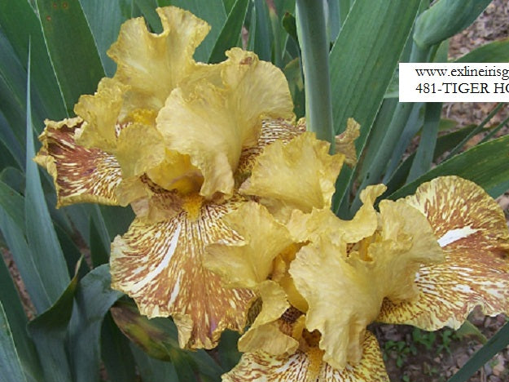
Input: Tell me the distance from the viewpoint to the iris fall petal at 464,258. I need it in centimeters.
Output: 45.3
